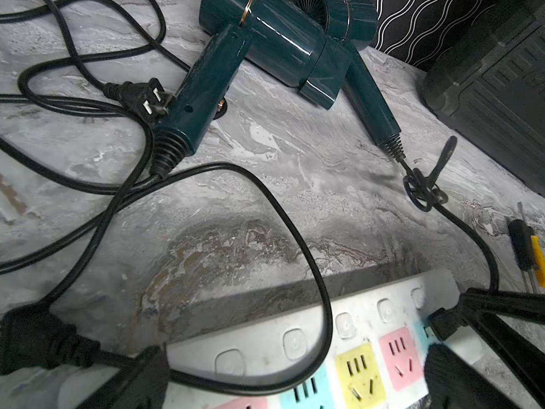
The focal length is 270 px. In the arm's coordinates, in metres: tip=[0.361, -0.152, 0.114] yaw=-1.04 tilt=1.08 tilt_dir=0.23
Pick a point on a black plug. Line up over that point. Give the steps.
Black plug: pixel (38, 341)
Spot straight below the gripper: (234, 368)
Gap right in the picture ≈ -0.091 m
Gap up in the picture ≈ 0.009 m
Picture right, in the arm's axes = (cos(yaw), sin(yaw)) = (cos(-1.04), sin(-1.04)) = (0.506, -0.862)
Picture up, in the arm's axes = (-sin(yaw), cos(yaw)) = (0.862, 0.506)
Move = gap right * picture right + gap up * picture up = -0.091 * (0.506, -0.862) + 0.009 * (0.862, 0.506) = (-0.038, 0.083) m
Target = tip + move = (0.361, -0.152) + (-0.038, 0.083) = (0.323, -0.069) m
Distance to move = sqrt((-0.038)^2 + 0.083^2) = 0.091 m
Lined up already (within 0.02 m)? 0.091 >= 0.02, so no
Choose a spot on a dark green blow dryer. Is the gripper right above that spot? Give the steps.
Dark green blow dryer: pixel (305, 40)
Spot straight below the gripper: (234, 368)
Gap right in the picture ≈ 0.031 m
Gap up in the picture ≈ 0.268 m
Picture right, in the arm's axes = (cos(yaw), sin(yaw)) = (cos(-1.04), sin(-1.04)) = (0.506, -0.862)
Picture up, in the arm's axes = (-sin(yaw), cos(yaw)) = (0.862, 0.506)
Move = gap right * picture right + gap up * picture up = 0.031 * (0.506, -0.862) + 0.268 * (0.862, 0.506) = (0.247, 0.109) m
Target = tip + move = (0.361, -0.152) + (0.247, 0.109) = (0.608, -0.043) m
Distance to move = sqrt(0.247^2 + 0.109^2) = 0.270 m
Lined up (within 0.02 m)? 0.270 >= 0.02, so no
